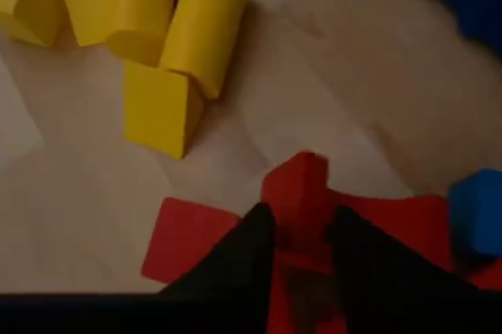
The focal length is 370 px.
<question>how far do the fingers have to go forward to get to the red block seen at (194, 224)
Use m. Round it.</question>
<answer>0.02 m</answer>
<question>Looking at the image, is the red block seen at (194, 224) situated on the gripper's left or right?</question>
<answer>left</answer>
